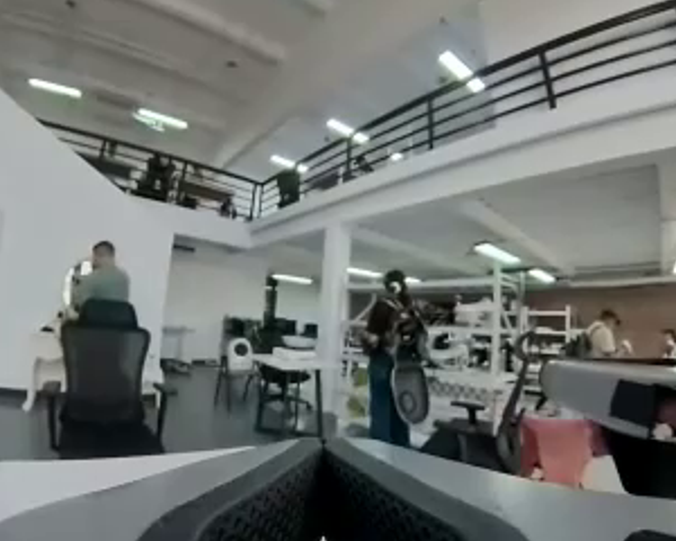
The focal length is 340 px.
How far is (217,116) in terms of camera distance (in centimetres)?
722.0

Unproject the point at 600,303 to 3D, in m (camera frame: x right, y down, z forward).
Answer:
(5.435, 0.665, 6.161)

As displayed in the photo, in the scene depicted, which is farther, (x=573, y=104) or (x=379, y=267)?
(x=379, y=267)

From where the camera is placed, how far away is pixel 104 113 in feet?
21.305

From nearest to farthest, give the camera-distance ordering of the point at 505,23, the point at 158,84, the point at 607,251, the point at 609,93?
the point at 609,93
the point at 505,23
the point at 607,251
the point at 158,84

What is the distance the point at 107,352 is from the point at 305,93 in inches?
202.02

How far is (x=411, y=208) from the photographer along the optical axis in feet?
11.465

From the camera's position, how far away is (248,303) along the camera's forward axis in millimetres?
6445

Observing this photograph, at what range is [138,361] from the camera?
1758 mm

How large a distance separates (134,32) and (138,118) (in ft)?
7.675

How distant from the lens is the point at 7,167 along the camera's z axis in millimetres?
2487

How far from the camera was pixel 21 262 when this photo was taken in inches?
102.28

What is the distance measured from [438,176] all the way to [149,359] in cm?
352.6

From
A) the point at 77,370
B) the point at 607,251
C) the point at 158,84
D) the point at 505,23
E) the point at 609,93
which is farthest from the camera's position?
the point at 158,84

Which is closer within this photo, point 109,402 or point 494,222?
point 109,402

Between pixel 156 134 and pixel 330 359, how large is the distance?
7.032 m

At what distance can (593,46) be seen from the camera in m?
2.335

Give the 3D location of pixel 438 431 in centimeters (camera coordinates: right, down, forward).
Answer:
(61.2, 97.0, 191.9)

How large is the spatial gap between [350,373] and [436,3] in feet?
16.923

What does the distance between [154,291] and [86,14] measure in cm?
508.6

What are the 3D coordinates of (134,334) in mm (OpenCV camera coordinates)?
(-1177, 375, 1763)

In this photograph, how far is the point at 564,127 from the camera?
7.597 feet

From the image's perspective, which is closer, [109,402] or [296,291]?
[109,402]
